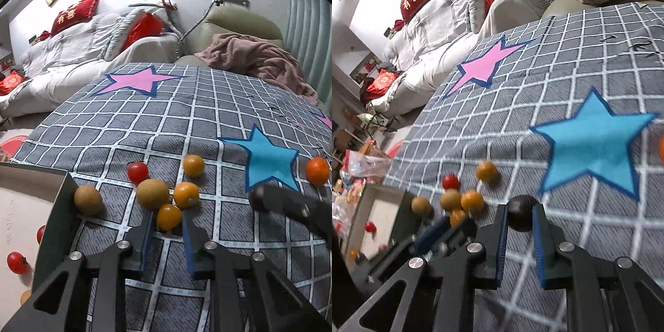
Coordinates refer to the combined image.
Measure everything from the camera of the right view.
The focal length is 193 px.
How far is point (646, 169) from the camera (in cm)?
12.7
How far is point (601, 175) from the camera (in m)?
0.144
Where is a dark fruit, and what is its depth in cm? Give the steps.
Position in the image: (521, 213)
Endpoints: (515, 229), (525, 194)
Apparent size = sqrt((525 - 515)^2 + (229 - 194)^2) = 36 px
True size ≈ 2.6 cm
Distance = focal length * true size / apparent size = 193 * 2.6 / 36 = 13.9 cm
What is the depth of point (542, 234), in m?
0.087
